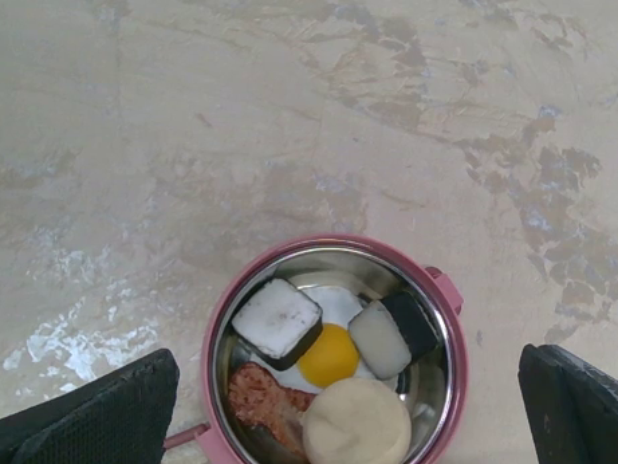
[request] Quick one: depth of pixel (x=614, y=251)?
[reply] It's roughly 43.3 cm from the lens.
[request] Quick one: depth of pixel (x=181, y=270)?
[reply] It's roughly 36.7 cm from the lens.
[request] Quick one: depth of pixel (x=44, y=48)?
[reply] It's roughly 39.8 cm from the lens.
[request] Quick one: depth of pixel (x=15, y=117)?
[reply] It's roughly 38.0 cm from the lens.
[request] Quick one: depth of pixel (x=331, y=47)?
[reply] It's roughly 44.2 cm from the lens.
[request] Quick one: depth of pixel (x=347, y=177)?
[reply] It's roughly 40.9 cm from the lens.
